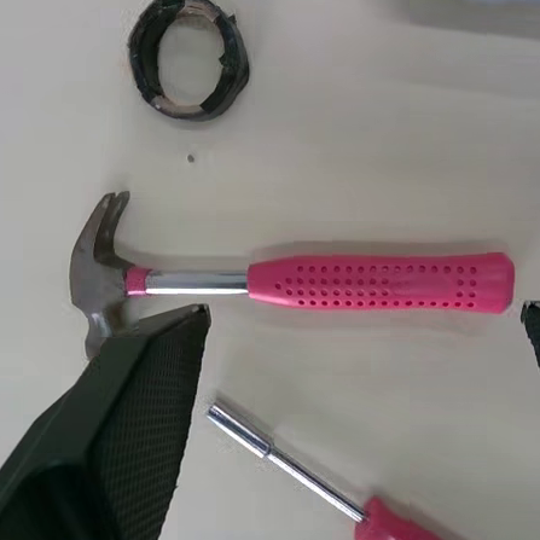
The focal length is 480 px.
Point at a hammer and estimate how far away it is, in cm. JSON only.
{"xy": [309, 282], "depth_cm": 19.4}
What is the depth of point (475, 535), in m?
0.22
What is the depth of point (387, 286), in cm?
19.0
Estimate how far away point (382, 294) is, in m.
0.19
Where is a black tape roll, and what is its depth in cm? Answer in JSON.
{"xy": [169, 7], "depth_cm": 18.1}
